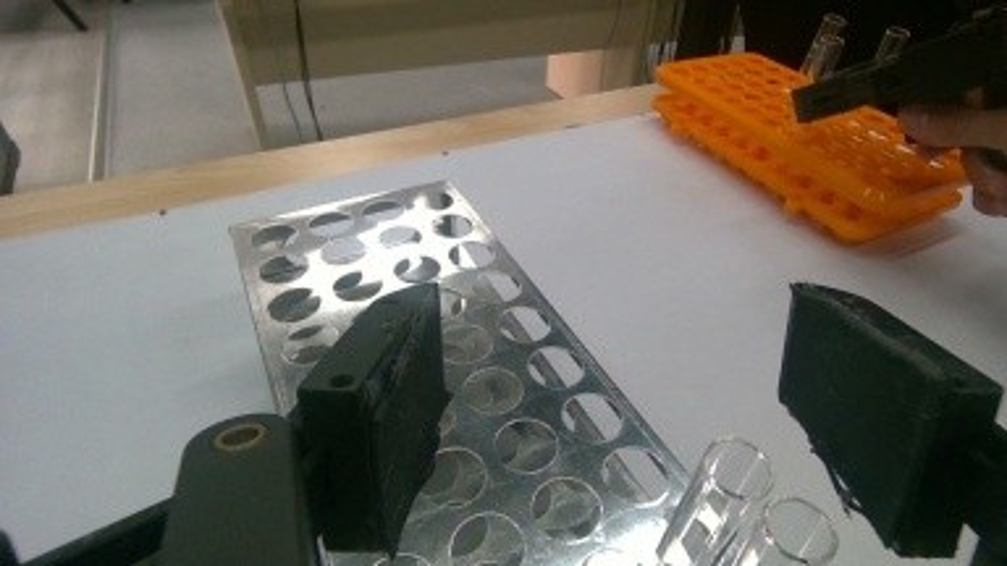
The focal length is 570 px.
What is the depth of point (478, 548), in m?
0.145
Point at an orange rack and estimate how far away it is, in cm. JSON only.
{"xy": [848, 176], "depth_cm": 37.2}
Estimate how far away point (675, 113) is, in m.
0.498
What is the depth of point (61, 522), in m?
0.216
